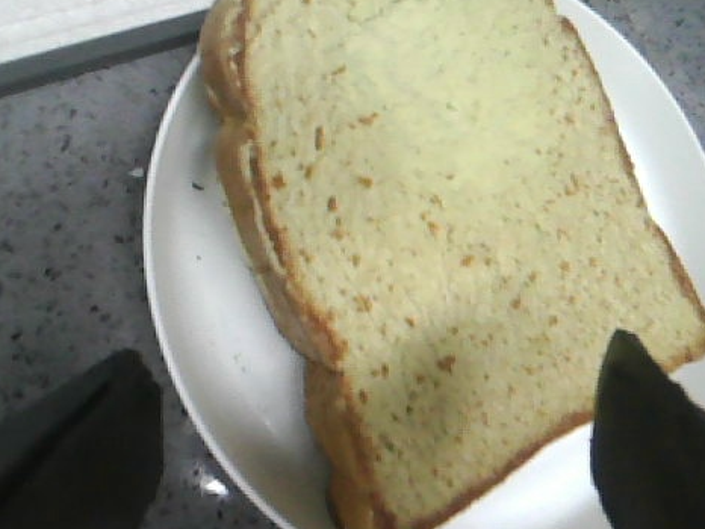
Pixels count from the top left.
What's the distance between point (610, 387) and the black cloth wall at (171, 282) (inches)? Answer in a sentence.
I can't see the black cloth wall here.
